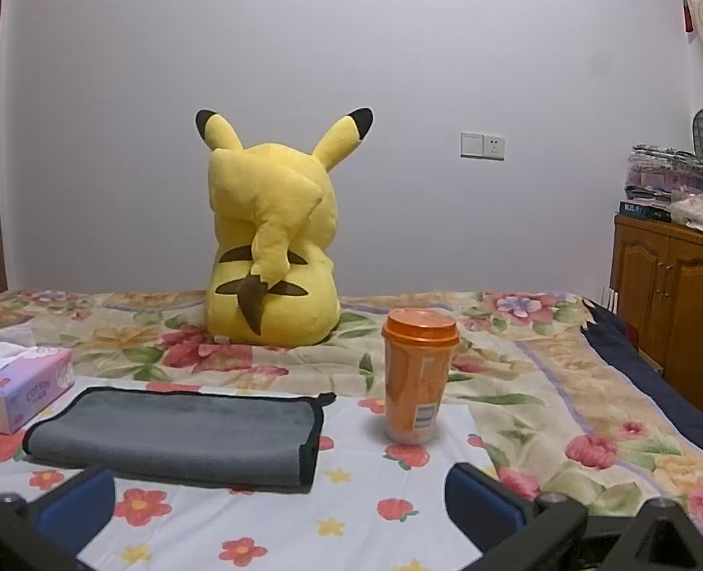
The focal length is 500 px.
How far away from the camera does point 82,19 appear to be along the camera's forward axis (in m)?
1.67

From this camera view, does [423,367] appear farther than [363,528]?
Yes

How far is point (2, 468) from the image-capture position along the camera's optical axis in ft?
1.30

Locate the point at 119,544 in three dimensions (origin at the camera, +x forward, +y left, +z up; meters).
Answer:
(0.325, 0.180, -0.203)

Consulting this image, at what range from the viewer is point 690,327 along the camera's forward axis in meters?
1.34

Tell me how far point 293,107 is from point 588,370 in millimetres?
1413

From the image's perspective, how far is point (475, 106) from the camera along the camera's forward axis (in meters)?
1.80

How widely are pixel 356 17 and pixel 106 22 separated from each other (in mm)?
1000

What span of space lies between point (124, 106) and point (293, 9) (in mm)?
760

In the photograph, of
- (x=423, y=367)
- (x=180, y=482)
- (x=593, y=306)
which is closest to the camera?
(x=180, y=482)

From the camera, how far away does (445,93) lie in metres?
1.79

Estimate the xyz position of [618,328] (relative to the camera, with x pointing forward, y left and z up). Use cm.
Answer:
(103.0, -61.6, -7.8)

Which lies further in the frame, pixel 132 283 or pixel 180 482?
pixel 132 283

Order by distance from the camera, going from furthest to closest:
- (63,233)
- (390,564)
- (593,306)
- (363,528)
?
(63,233), (593,306), (363,528), (390,564)

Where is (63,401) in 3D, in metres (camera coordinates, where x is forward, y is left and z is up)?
(0.564, 0.375, -0.145)

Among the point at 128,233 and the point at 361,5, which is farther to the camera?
the point at 128,233

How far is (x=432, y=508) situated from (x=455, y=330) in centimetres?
18.5

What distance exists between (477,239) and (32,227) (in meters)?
1.86

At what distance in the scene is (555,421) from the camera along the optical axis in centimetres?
62.9

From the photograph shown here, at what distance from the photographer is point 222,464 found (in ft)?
1.41

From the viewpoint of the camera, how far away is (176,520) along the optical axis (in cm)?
36.8

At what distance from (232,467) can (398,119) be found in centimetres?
161.8

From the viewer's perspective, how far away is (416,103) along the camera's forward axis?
1.80 metres
